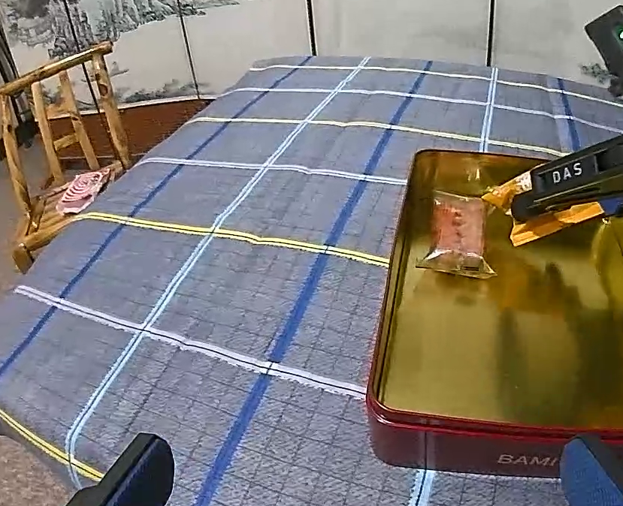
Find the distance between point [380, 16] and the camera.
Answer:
It's roughly 113.5 centimeters from the lens.
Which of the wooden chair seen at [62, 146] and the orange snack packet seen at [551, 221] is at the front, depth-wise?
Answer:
That would be the orange snack packet.
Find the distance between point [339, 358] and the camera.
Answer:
Looks like 27.1 centimeters.
